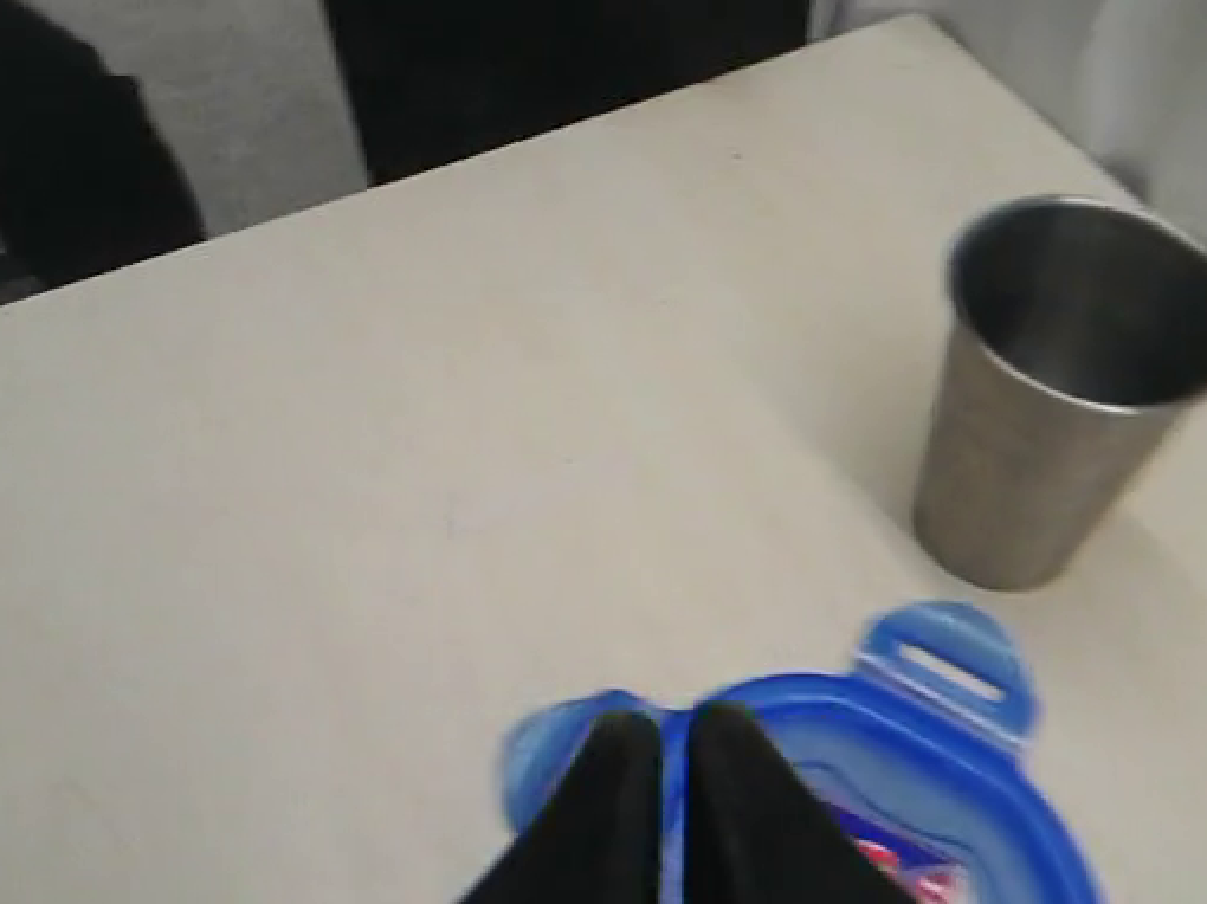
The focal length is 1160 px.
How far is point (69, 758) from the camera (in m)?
0.40
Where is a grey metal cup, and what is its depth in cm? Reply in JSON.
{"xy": [1096, 325], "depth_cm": 40.3}
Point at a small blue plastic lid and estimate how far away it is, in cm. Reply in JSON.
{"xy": [950, 663], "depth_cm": 43.3}
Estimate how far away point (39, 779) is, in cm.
39.4
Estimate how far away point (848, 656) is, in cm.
43.4
